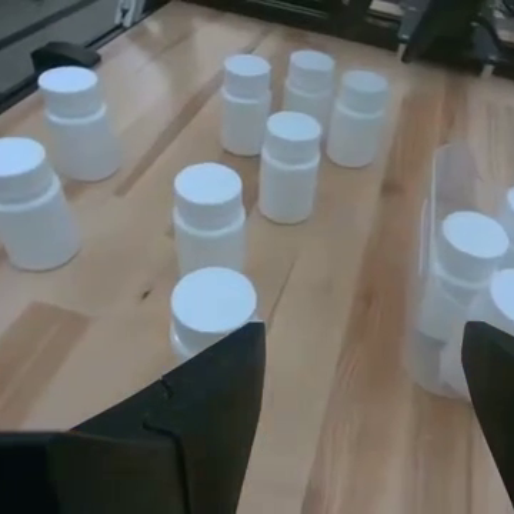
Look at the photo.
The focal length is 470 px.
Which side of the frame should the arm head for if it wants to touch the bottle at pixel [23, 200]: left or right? left
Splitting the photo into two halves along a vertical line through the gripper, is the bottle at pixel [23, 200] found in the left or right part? left
